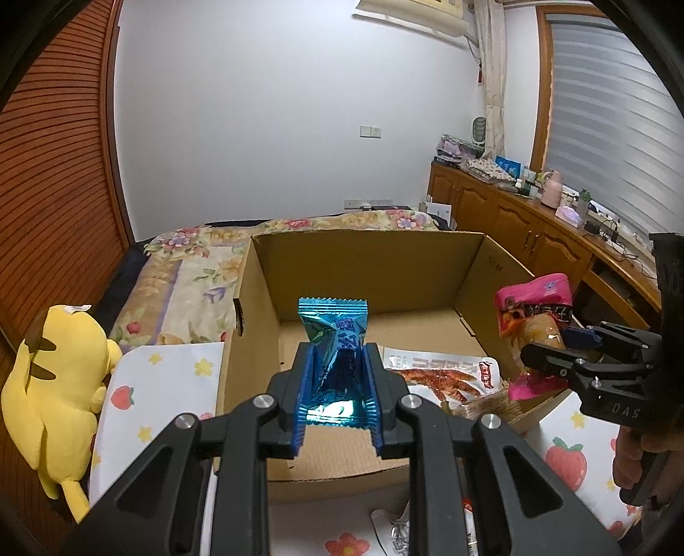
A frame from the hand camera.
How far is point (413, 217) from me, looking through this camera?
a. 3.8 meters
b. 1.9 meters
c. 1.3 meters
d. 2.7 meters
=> c
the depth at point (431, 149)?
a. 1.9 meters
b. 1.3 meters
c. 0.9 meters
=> a
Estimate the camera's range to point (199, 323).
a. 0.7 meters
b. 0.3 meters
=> a
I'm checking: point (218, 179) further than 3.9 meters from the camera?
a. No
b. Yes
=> a
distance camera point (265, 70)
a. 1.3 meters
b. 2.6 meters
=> a
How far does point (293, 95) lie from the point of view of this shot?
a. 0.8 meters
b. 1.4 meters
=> b
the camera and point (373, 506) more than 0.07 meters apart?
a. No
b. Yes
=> b
